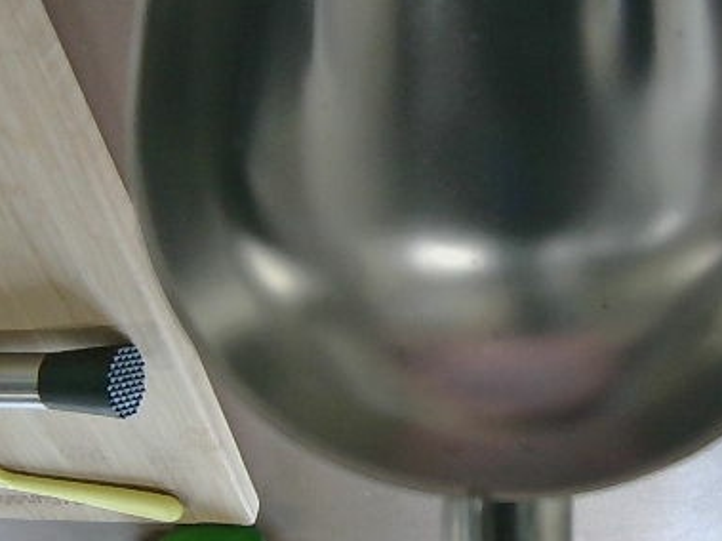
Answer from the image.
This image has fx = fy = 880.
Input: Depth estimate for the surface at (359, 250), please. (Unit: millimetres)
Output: 91
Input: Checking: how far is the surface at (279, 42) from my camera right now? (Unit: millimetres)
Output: 99
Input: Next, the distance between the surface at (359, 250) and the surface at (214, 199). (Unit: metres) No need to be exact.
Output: 0.02
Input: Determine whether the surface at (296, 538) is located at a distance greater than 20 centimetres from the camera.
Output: yes
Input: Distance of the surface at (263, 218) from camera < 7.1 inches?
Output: yes
